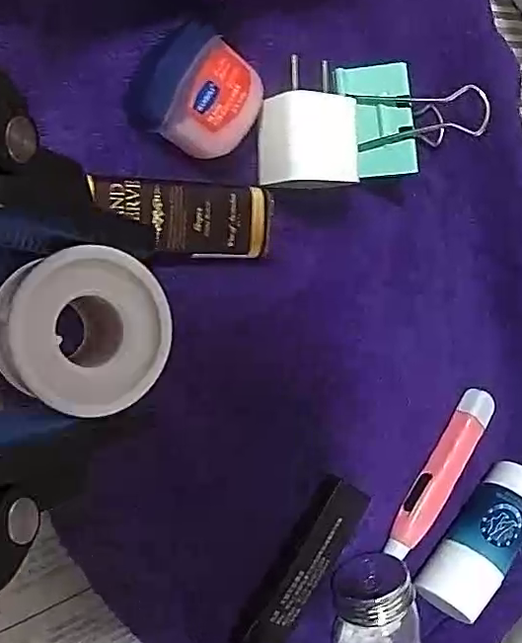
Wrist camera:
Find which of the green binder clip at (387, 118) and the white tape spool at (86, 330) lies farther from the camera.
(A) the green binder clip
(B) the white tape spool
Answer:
A
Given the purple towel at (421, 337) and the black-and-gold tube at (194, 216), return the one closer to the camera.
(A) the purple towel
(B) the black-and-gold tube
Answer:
B
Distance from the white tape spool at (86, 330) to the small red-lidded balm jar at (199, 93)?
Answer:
3 inches
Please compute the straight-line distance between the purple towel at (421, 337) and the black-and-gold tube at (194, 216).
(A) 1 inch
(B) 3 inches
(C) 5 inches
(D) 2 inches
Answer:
C
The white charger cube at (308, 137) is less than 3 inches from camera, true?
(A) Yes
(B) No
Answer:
B
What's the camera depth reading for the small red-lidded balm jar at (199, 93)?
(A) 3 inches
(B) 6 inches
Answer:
B
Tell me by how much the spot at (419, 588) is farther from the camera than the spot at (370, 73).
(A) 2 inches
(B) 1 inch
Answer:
A
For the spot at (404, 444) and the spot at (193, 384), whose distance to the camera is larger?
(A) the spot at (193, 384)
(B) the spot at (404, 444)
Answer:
B
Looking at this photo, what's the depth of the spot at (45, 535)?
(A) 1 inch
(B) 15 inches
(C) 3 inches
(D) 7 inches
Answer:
D
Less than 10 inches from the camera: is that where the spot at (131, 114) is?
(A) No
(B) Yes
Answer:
B
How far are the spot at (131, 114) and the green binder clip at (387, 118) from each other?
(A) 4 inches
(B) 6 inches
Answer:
A
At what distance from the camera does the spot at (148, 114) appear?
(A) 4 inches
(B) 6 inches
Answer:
B
